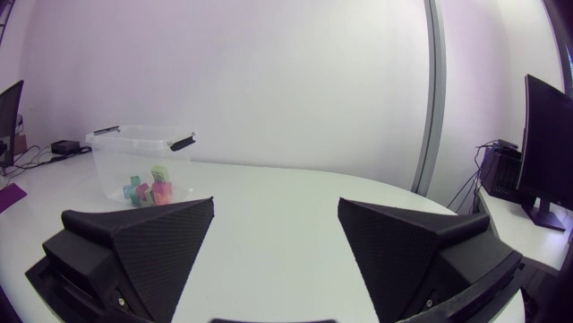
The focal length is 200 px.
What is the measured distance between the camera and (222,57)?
0.708 metres

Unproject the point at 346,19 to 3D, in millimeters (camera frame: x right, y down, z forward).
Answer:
(275, -536, 670)

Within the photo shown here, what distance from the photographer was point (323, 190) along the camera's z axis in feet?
2.046

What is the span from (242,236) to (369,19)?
905 millimetres

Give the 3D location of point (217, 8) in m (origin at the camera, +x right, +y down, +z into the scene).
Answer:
(-0.247, -0.574, 0.648)

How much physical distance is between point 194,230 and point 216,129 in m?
0.747

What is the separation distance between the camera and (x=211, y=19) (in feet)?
2.167

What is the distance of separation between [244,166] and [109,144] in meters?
0.524

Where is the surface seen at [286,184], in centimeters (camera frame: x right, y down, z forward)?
(2.8, 10.7, 65.4)

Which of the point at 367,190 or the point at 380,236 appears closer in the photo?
the point at 380,236

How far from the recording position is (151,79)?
71.6cm

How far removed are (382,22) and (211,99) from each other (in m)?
0.799

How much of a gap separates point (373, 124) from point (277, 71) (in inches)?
17.73

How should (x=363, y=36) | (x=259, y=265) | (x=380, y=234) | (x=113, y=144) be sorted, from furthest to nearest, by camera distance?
(x=363, y=36) > (x=113, y=144) > (x=259, y=265) > (x=380, y=234)

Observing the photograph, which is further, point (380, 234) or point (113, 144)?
point (113, 144)

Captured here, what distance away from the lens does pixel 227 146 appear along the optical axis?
80.4cm

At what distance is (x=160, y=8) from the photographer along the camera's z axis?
62.6 centimetres

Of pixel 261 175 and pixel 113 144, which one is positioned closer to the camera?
pixel 113 144

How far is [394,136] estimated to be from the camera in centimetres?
80.7

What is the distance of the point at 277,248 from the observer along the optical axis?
348 millimetres

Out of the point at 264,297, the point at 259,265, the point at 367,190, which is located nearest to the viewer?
the point at 264,297

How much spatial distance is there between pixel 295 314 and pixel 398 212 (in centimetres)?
24.6

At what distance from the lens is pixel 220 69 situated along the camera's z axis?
72.1 cm
